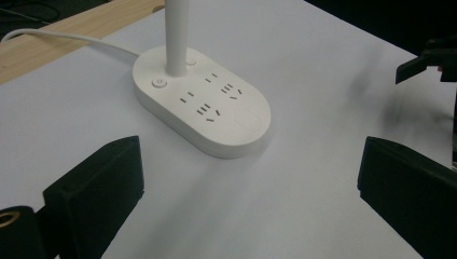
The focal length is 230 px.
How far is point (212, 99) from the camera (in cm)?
26.8
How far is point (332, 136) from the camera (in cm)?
31.1
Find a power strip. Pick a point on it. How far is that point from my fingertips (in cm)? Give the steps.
Where the fingertips would meet: at (248, 145), depth ≈ 11.4 cm
Power strip: at (205, 101), depth ≈ 26.4 cm
Ahead = object depth - fingertip depth = 26.4 - 11.4 = 15.0 cm
Right of the fingertips ≈ -3.6 cm
Down from the fingertips ≈ -3.9 cm
Total distance = √(ahead² + right² + down²) = √(15.0² + (-3.6)² + (-3.9)²) = 15.9 cm
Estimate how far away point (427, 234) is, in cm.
6.6
